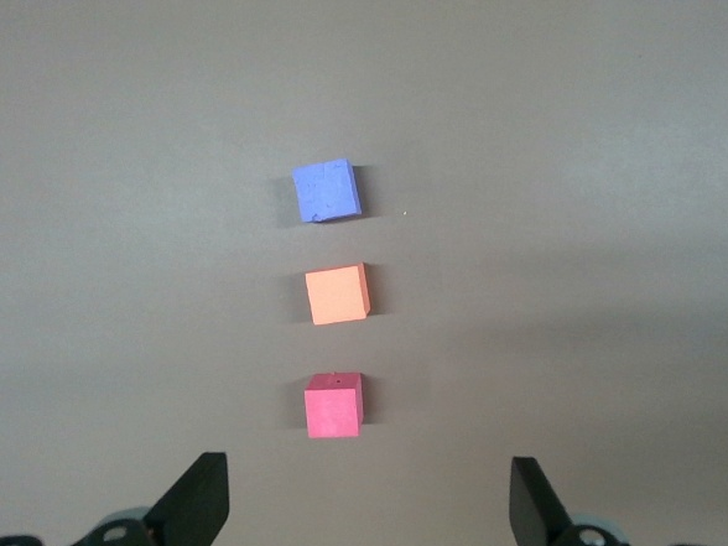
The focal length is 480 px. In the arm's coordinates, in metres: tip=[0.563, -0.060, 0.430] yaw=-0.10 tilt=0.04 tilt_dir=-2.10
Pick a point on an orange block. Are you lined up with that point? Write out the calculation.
Orange block: at (337, 296)
Going straight down, the gripper lands at: (397, 310)
Error right in the picture ≈ -0.065 m
Error up in the picture ≈ 0.025 m
Picture right, in the arm's axes = (cos(yaw), sin(yaw)) = (cos(-0.10), sin(-0.10)) = (0.995, -0.100)
Picture up, in the arm's axes = (-sin(yaw), cos(yaw)) = (0.100, 0.995)
Move = error right × picture right + error up × picture up = -0.065 × (0.995, -0.100) + 0.025 × (0.100, 0.995) = (-0.062, 0.031) m
Goal = tip + move = (0.563, -0.060) + (-0.062, 0.031) = (0.501, -0.029) m
Distance to move = √((-0.062)² + 0.031²) = 0.069 m
Lined up (within 0.02 m)? 0.069 ≥ 0.02, so no
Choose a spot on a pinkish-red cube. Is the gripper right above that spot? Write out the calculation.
Pinkish-red cube: at (333, 407)
Going straight down, the gripper lands at: (397, 310)
Error right in the picture ≈ -0.076 m
Error up in the picture ≈ -0.106 m
Picture right, in the arm's axes = (cos(yaw), sin(yaw)) = (cos(-0.10), sin(-0.10)) = (0.995, -0.100)
Picture up, in the arm's axes = (-sin(yaw), cos(yaw)) = (0.100, 0.995)
Move = error right × picture right + error up × picture up = -0.076 × (0.995, -0.100) + (-0.106) × (0.100, 0.995) = (-0.086, -0.098) m
Goal = tip + move = (0.563, -0.060) + (-0.086, -0.098) = (0.477, -0.158) m
Distance to move = √((-0.086)² + (-0.098)²) = 0.130 m
Lined up (within 0.02 m)? 0.130 ≥ 0.02, so no
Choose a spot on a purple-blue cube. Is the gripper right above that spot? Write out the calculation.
Purple-blue cube: at (327, 192)
Going straight down, the gripper lands at: (397, 310)
Error right in the picture ≈ -0.071 m
Error up in the picture ≈ 0.139 m
Picture right, in the arm's axes = (cos(yaw), sin(yaw)) = (cos(-0.10), sin(-0.10)) = (0.995, -0.100)
Picture up, in the arm's axes = (-sin(yaw), cos(yaw)) = (0.100, 0.995)
Move = error right × picture right + error up × picture up = -0.071 × (0.995, -0.100) + 0.139 × (0.100, 0.995) = (-0.057, 0.145) m
Goal = tip + move = (0.563, -0.060) + (-0.057, 0.145) = (0.506, 0.085) m
Distance to move = √((-0.057)² + 0.145²) = 0.156 m
Lined up (within 0.02 m)? 0.156 ≥ 0.02, so no
